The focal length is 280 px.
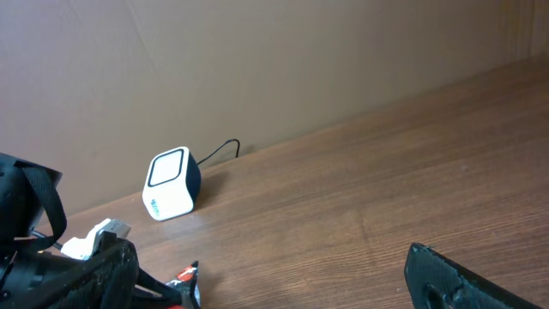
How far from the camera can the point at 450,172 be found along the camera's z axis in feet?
1.172

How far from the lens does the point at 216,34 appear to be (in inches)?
21.57

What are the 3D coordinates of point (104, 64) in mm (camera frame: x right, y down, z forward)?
(-349, -184, 574)

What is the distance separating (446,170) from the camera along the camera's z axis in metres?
0.363

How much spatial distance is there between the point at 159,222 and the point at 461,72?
26.67 inches

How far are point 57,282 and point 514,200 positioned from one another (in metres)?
0.379

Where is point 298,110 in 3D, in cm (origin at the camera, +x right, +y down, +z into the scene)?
(6.0, -9.5, 61.6)

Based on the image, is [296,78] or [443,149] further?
[296,78]

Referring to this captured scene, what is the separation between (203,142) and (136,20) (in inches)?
11.00

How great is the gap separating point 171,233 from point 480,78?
66.1cm

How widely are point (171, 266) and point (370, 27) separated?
1.791ft

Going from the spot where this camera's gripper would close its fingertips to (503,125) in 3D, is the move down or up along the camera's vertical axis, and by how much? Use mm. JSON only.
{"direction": "up", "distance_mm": 75}

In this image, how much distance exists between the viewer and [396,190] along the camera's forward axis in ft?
1.197

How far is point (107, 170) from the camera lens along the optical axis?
688 mm

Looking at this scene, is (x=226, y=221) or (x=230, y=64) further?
(x=230, y=64)

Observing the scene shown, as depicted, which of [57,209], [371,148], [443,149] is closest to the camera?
[57,209]

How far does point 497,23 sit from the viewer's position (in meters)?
0.533

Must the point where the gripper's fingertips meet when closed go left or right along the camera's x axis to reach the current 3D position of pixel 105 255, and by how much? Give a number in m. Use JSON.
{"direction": "left", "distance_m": 0.048}

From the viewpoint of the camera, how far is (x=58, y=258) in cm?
23.4

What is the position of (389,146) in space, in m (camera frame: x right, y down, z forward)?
(0.196, -0.012, 0.461)

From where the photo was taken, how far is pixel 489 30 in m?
0.539

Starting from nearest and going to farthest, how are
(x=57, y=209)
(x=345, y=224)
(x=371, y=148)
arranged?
(x=57, y=209) → (x=345, y=224) → (x=371, y=148)

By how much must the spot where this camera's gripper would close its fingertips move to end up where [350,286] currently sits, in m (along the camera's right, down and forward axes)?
(0.077, 0.095, 0.177)

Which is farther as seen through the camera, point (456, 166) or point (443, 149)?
point (443, 149)

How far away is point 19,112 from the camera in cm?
61.9

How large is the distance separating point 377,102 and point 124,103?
55.4 cm

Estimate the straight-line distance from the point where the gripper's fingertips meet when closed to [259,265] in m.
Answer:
0.264
